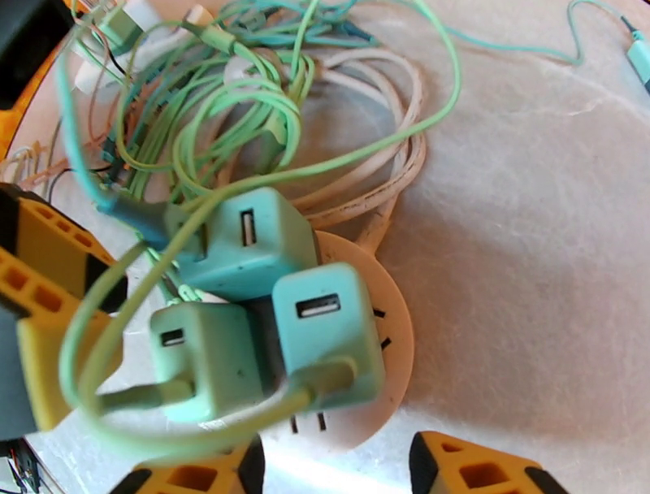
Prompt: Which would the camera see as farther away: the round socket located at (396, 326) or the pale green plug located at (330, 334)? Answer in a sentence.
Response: The more distant is the round socket.

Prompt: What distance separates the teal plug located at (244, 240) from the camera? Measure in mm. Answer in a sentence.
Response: It's 99 millimeters away.

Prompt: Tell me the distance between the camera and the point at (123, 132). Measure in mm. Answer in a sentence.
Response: It's 185 millimeters away.

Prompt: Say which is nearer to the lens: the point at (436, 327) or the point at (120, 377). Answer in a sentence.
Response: The nearer one is the point at (436, 327).

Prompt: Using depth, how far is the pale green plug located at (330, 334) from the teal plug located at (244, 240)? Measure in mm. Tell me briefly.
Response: Looks like 37 millimeters.

